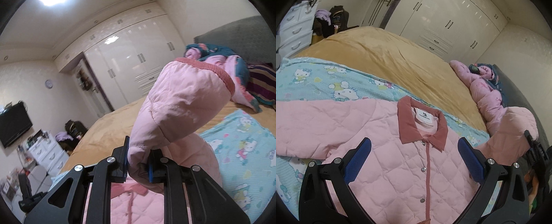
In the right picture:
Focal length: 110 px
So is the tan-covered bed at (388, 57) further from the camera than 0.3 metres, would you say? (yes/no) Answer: yes
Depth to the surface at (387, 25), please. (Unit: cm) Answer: Looks like 175.2 centimetres.
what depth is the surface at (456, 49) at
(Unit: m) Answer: Depth: 2.128 metres.
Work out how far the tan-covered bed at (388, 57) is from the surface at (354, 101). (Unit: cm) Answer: 48.4 centimetres or so.
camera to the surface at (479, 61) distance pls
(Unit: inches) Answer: Close to 86.4 inches.
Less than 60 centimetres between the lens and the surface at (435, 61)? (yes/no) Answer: no
